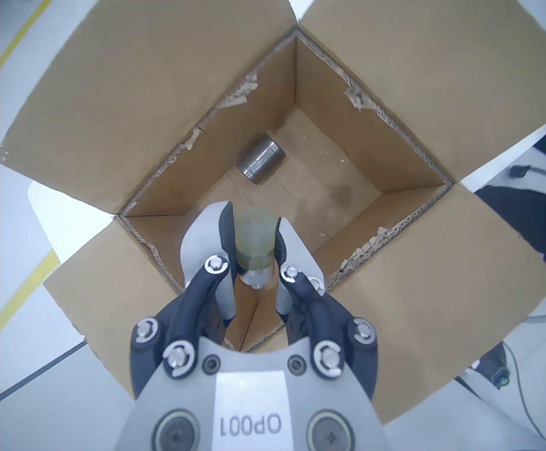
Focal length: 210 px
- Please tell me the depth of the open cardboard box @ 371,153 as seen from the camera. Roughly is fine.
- about 0.27 m
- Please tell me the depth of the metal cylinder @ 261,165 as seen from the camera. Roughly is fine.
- about 0.32 m
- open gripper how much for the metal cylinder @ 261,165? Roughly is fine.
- about 0.07 m
